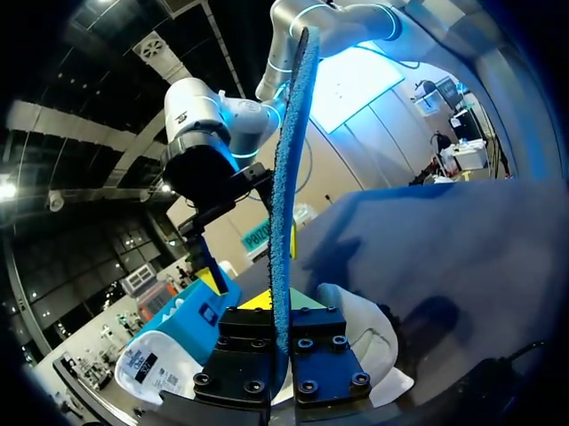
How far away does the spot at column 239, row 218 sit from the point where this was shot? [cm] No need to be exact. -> 229 centimetres
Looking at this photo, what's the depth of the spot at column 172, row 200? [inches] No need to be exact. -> 286 inches
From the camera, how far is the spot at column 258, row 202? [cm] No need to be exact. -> 221 centimetres
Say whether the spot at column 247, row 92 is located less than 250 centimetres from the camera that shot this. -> no
